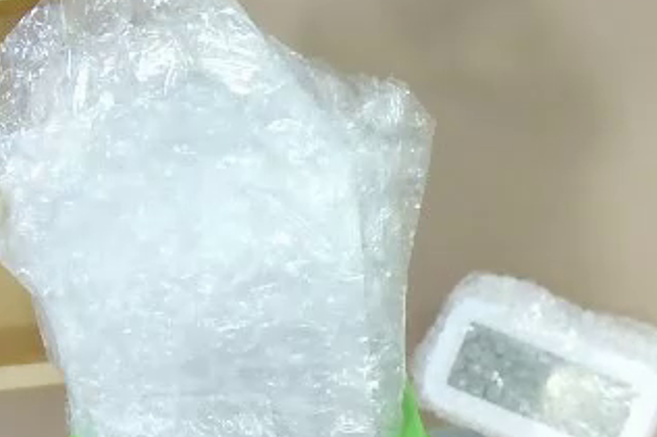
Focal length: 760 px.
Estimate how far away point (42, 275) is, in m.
0.108
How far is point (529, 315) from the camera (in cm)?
40.2
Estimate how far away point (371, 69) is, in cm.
46.4
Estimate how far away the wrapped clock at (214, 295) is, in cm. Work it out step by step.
Actual size: about 5.7 cm
Edges: (30, 295), (404, 295)
Size in the image = 404 - 30 = 374 px
Distance from the camera = focal length * actual size / size in the image = 760 * 5.7 / 374 = 11.6 cm
